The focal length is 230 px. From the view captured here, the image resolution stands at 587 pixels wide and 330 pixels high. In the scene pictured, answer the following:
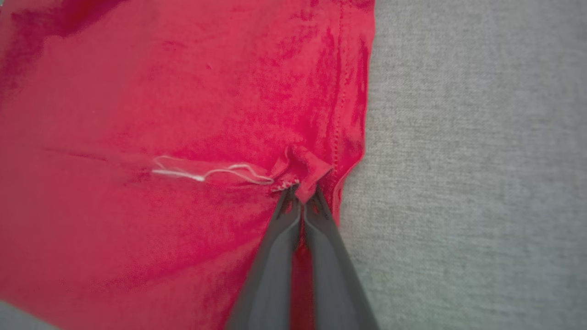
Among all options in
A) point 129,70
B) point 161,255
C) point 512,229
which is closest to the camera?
point 512,229

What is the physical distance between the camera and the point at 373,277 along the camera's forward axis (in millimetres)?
84

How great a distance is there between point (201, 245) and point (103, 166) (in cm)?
7.3

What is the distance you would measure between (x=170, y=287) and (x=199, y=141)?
68 mm

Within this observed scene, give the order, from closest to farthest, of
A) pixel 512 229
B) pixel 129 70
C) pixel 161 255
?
pixel 512 229 < pixel 161 255 < pixel 129 70

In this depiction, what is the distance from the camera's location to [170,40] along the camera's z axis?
13.6 cm

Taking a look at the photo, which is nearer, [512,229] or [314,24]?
[512,229]

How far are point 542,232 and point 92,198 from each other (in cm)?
20.3

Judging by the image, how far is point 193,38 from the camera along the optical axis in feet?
0.439

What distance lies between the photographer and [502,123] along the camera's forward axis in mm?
92

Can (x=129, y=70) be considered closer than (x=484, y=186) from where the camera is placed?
No

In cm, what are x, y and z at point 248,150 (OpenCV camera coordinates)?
(-2.1, -0.6, 10.7)

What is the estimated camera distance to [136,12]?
0.492 ft

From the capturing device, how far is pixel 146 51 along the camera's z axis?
13.7cm

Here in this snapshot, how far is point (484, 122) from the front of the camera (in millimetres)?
93

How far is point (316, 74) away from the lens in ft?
0.370

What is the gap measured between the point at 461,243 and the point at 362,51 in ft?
0.312

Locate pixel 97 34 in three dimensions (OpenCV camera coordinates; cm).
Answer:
(-14.0, -9.3, 15.3)

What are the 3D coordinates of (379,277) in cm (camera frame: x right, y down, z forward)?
(3.3, 4.3, 8.3)

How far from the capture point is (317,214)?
0.084 meters

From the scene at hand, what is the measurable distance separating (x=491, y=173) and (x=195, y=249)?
0.129 m
